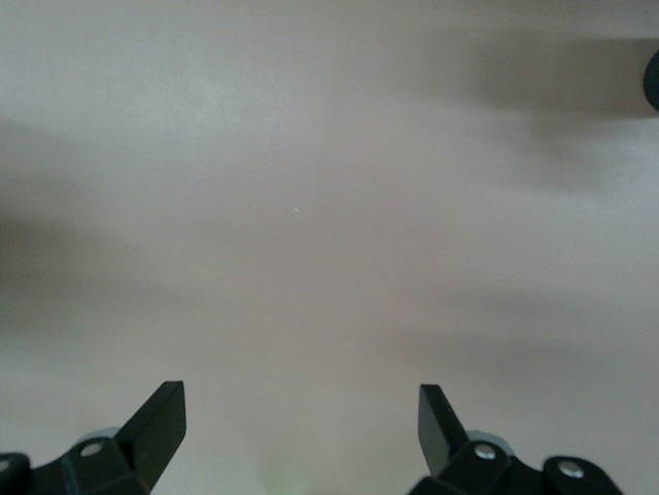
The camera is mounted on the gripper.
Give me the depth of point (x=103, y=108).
57 cm
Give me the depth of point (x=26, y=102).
58 cm
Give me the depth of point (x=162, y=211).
59 cm
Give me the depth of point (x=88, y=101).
57 cm
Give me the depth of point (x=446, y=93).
54 cm
